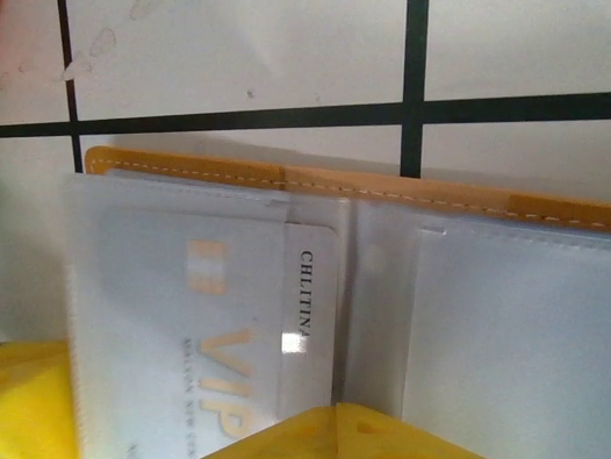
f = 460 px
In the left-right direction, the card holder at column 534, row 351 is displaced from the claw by 3 centimetres right.
